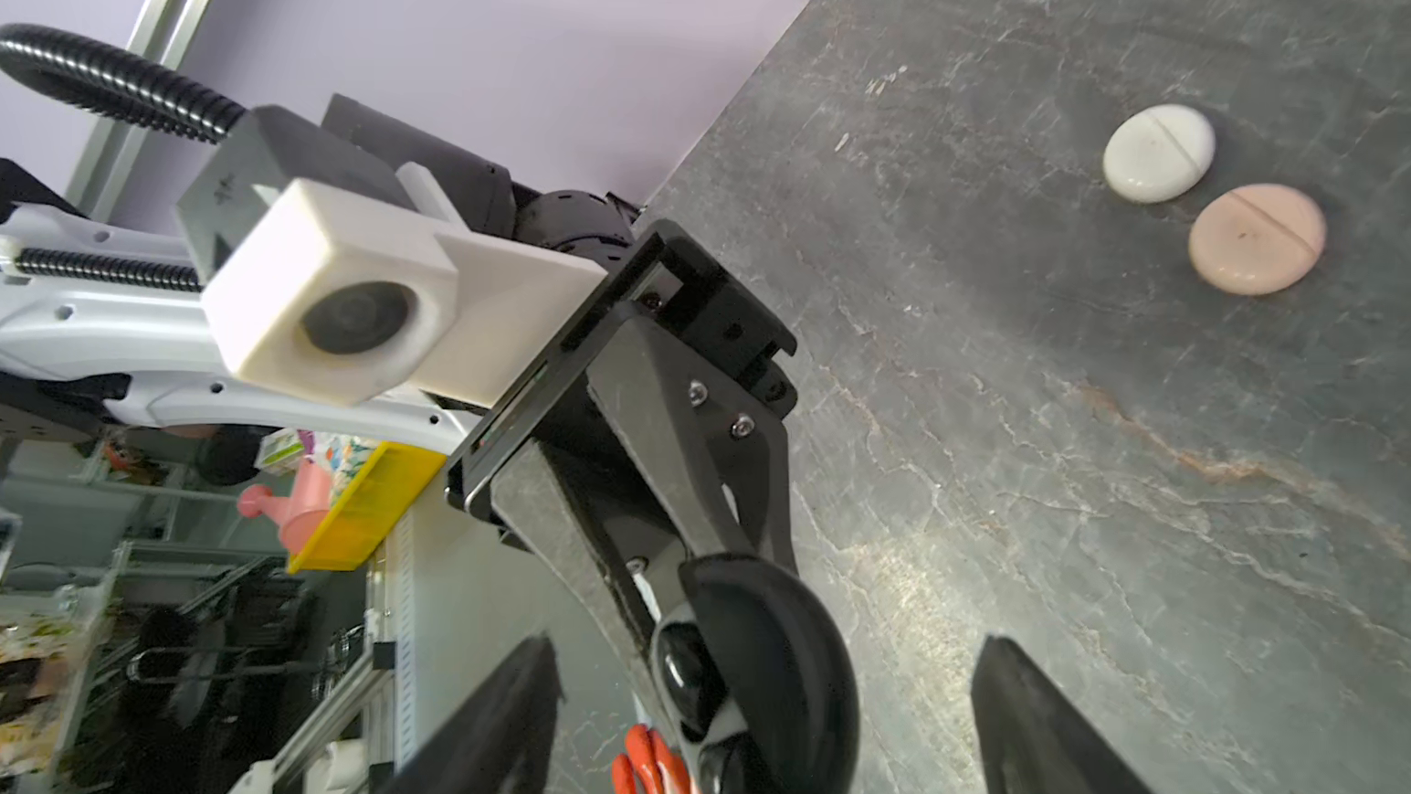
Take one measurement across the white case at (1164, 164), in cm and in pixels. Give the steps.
Actual size: about 4.8 cm
Edge pixels: (1138, 112), (1180, 195)
Apparent size = sqrt((1180 - 1138)^2 + (195 - 112)^2) = 93 px
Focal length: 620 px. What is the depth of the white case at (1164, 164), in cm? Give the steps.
Depth = focal length * actual size / apparent size = 620 * 4.8 / 93 = 32.0 cm
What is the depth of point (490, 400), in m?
0.180
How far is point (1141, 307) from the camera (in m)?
0.323
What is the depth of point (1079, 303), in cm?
34.3
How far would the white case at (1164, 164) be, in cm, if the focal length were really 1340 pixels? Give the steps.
Depth = focal length * actual size / apparent size = 1340 * 4.8 / 93 = 69.2 cm
